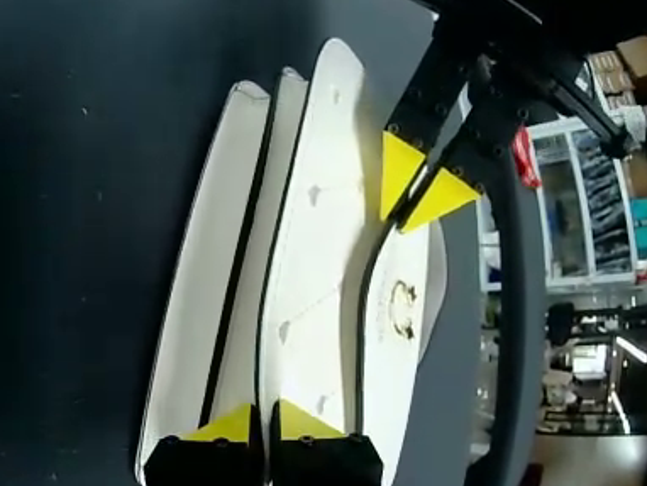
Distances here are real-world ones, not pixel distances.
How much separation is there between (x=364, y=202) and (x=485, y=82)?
7.5 cm

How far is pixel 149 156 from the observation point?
13.5 centimetres

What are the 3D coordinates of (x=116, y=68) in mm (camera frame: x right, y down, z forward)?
(-87, -79, 124)

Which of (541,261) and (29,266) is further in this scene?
(541,261)

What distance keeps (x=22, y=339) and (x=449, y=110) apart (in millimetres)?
186

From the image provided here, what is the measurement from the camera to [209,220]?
14.7cm

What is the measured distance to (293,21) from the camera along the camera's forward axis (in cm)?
22.7

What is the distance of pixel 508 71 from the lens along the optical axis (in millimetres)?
120

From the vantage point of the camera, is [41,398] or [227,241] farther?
[227,241]

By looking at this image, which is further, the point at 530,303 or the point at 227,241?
the point at 530,303

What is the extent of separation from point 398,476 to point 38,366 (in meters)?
0.292

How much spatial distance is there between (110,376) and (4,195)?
79 millimetres

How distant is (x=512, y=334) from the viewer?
87.3cm

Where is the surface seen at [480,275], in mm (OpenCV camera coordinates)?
(224, 42, 475)

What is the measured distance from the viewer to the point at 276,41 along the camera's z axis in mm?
209

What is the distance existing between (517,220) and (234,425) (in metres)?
1.015

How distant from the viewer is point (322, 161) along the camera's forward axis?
0.422 feet

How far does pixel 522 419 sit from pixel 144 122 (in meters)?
1.152

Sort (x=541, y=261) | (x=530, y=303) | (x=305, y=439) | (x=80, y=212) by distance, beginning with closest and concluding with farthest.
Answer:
(x=305, y=439)
(x=80, y=212)
(x=530, y=303)
(x=541, y=261)

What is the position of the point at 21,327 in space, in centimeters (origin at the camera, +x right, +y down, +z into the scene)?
(-10.1, 2.7, 8.6)

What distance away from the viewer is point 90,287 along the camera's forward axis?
109 millimetres

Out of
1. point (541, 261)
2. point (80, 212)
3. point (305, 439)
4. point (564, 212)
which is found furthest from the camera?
point (564, 212)

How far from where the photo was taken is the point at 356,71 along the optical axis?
0.505 feet
